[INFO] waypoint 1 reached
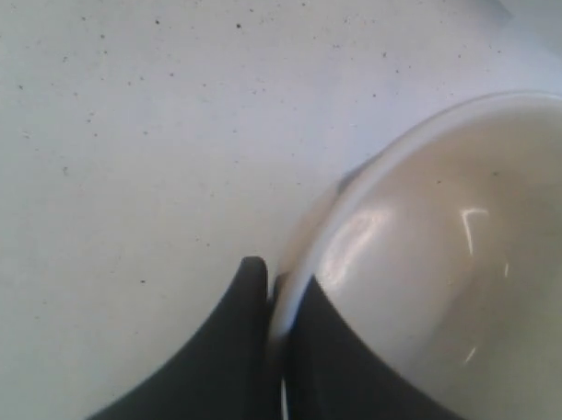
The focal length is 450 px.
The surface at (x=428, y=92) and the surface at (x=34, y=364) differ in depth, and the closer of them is the surface at (x=34, y=364).
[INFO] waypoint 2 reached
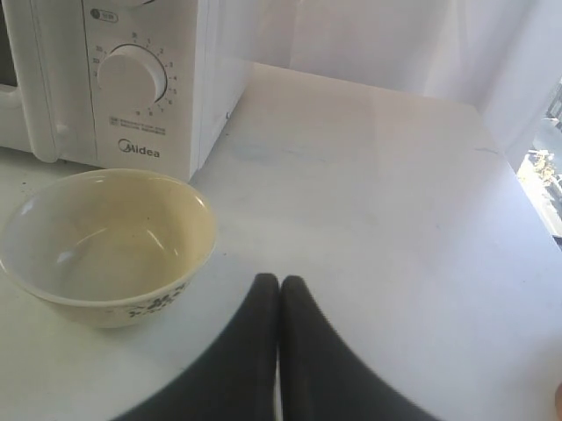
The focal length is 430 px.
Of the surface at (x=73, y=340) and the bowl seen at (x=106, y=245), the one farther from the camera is the bowl seen at (x=106, y=245).
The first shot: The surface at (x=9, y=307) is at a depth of 0.143 m.
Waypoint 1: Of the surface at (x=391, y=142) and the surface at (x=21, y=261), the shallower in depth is the surface at (x=21, y=261).
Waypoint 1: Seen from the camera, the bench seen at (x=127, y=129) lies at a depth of 0.153 m.
